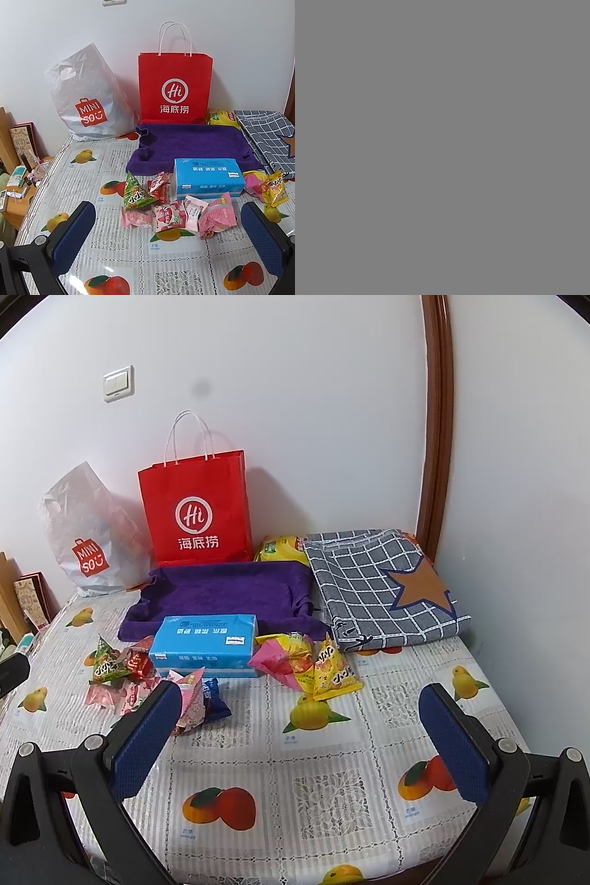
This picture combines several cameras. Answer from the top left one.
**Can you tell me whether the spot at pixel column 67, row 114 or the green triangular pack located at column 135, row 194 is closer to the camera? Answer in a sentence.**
Of the spot at pixel column 67, row 114 and the green triangular pack located at column 135, row 194, the shallower in depth is the green triangular pack located at column 135, row 194.

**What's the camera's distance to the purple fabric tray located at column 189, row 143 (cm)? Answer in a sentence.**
The depth of the purple fabric tray located at column 189, row 143 is 54.7 centimetres.

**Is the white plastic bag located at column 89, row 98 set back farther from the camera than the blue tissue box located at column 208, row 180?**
Yes

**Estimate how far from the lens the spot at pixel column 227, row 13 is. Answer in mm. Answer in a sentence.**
The distance from the camera to the spot at pixel column 227, row 13 is 450 millimetres.

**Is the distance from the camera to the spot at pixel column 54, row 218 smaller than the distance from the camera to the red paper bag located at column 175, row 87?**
Yes

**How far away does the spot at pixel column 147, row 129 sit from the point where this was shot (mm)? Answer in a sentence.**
The depth of the spot at pixel column 147, row 129 is 536 millimetres.

